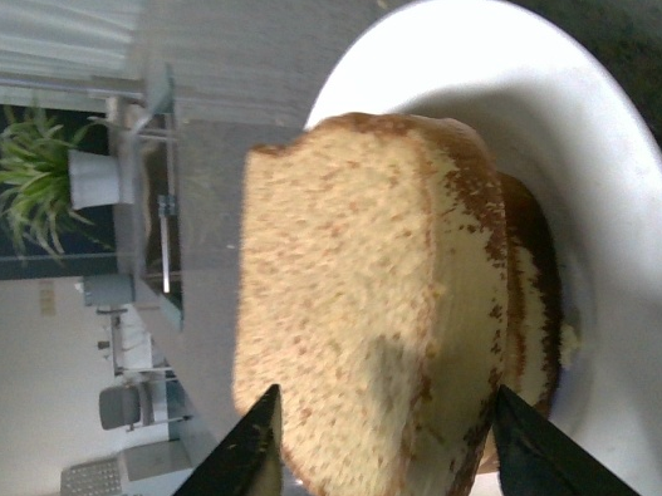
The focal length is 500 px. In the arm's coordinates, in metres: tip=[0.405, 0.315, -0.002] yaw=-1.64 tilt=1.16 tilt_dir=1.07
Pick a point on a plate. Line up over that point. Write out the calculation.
Plate: at (484, 63)
Spot straight below the gripper: (394, 395)
Offset right in the picture: about -0.023 m (as if seen from straight overhead; perspective puts the point's pixel right of the landing spot)
Offset up in the picture: about 0.078 m
Picture right, in the arm's axes = (cos(yaw), sin(yaw)) = (cos(-1.64), sin(-1.64)) = (-0.069, -0.998)
Picture up, in the arm's axes = (-sin(yaw), cos(yaw)) = (0.998, -0.069)
Move = offset right * picture right + offset up * picture up = -0.023 * (-0.069, -0.998) + 0.078 * (0.998, -0.069) = (0.079, 0.018) m
New position = tip + move = (0.405, 0.315) + (0.079, 0.018) = (0.484, 0.333) m
Distance to move = sqrt(0.079^2 + 0.018^2) = 0.081 m
Lined up already (within 0.02 m)? 0.081 >= 0.02, so no
